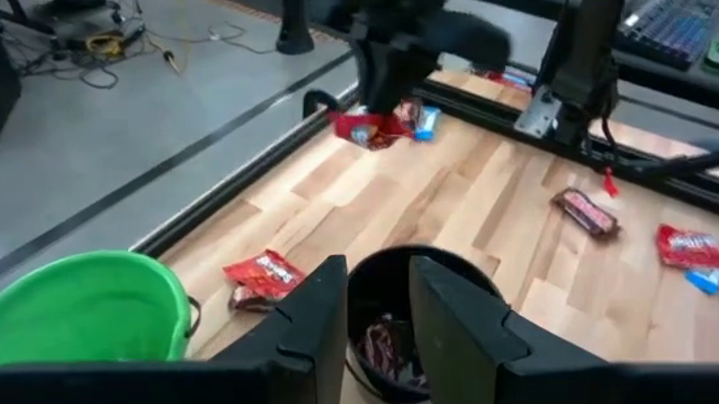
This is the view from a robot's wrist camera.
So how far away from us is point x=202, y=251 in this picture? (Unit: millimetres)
Estimated at 538 millimetres.
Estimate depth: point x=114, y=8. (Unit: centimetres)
Around 290.4 centimetres.
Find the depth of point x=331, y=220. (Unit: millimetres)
593 millimetres, roughly.
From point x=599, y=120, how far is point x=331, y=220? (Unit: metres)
Best guess: 0.562 metres.
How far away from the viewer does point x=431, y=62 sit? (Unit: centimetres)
That's 32.8 centimetres.
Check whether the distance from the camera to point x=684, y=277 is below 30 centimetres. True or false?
False
